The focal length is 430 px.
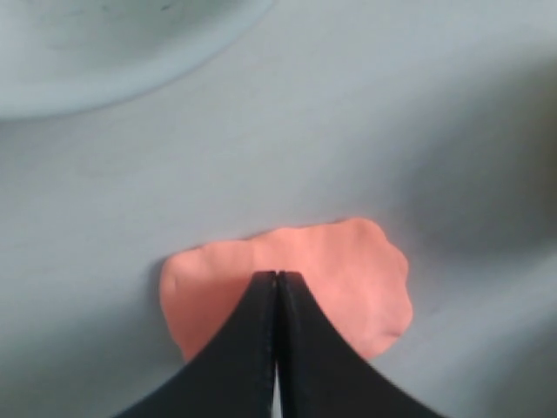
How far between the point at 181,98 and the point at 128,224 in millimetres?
39

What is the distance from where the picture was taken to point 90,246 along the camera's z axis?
12.3cm

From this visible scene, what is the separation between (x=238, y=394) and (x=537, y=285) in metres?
0.11

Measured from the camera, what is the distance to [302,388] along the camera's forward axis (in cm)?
6.5

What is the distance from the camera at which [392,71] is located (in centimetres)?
11.8

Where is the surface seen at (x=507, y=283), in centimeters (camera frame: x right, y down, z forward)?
(7.1, 2.9, 13.4)

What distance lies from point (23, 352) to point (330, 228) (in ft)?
0.32

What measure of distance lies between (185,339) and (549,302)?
113 millimetres

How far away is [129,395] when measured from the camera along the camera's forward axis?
0.438 ft

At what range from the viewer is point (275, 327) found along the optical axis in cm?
9.5

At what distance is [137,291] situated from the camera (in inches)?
4.98

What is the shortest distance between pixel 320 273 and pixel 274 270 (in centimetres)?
1.3

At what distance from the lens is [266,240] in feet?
0.40

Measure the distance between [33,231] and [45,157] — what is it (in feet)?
0.07

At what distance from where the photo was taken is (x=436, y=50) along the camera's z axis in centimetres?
11.8

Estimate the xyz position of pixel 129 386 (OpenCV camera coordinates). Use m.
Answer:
(-0.045, 0.060, 0.133)

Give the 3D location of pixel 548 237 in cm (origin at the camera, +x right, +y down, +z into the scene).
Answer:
(8.3, 1.4, 13.2)

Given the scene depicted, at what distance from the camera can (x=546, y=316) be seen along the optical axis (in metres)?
0.14

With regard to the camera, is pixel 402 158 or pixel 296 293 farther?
pixel 402 158

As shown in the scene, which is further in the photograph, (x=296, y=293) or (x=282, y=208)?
(x=282, y=208)
